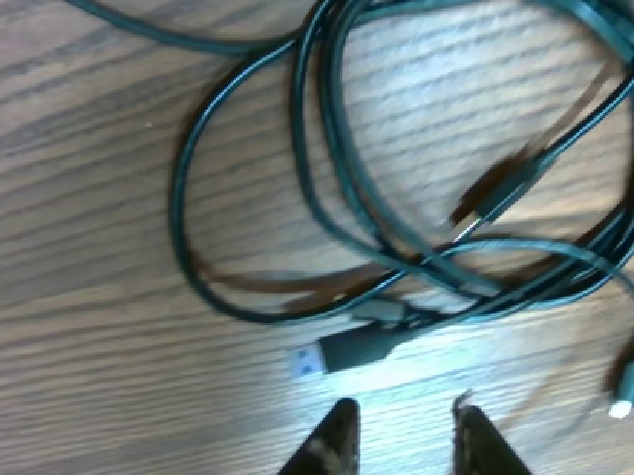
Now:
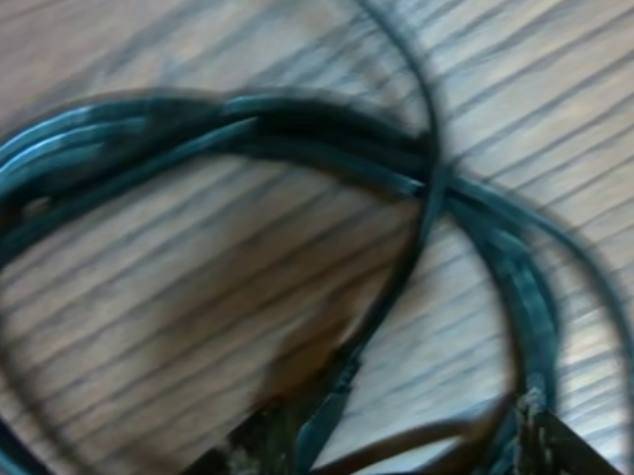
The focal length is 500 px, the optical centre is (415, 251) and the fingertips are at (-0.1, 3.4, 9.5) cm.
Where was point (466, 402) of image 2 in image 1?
[586, 208]
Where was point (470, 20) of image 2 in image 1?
out of view
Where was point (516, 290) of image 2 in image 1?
out of view
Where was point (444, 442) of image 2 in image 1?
[565, 229]
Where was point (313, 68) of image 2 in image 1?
out of view
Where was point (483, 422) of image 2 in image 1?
[592, 223]
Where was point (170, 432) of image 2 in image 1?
[411, 176]
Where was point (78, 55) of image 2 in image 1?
out of view
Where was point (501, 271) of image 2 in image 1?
out of view
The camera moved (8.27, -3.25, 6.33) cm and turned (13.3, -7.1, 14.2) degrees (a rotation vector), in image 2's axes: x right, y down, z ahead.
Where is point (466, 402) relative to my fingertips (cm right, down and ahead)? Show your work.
Same point in image 1: (586, 208)
Lens distortion: small
Without the rotation = (586, 208) rotated by (-13.3, 7.1, -14.2) degrees = (655, 274)
Shift in x = 655 − 466 = 189 px
Pixels from centre = 655 − 415 = 240 px
Depth = (focal length × move right − pixels from centre × move ahead) ÷ shift = (500 × 8.27 − 240 × 6.33) ÷ 189 = (4135 − 1519.2) ÷ 189 = 2615.8 ÷ 189 = 13.8 cm
Right of the camera = (x − centre x) × depth ÷ focal length = (466 − 415) × 13.8 ÷ 500 = 1.4 cm
Down from the camera = (y − centre y) × depth ÷ focal length = (402 − 251) × 13.8 ÷ 500 = 4.2 cm
From the fingertips = (right, down, depth) − fingertips = (1.4, 4.2, 13.8) − (-0.1, 3.4, 9.5) = (1.5, 0.8, 4.3) cm
Would closing now pinch that exact spot? no
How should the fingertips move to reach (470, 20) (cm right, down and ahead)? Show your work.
Same point in image 1: out of view, so can't triangulate
Estimated depth ≈ 12.3 cm
Right of the camera = (x − centre x) × depth ÷ focal length = (470 − 415) × 12.3 ÷ 500 = 1.4 cm
Down from the camera = (y − centre y) × depth ÷ focal length = (20 − 251) × 12.3 ÷ 500 = -5.7 cm
From the fingertips = (right, down, depth) − fingertips = (1.4, -5.7, 12.3) − (-0.1, 3.4, 9.5) = (1.5, -9.1, 2.8) cm
Would closing now pinch that exact spot? no
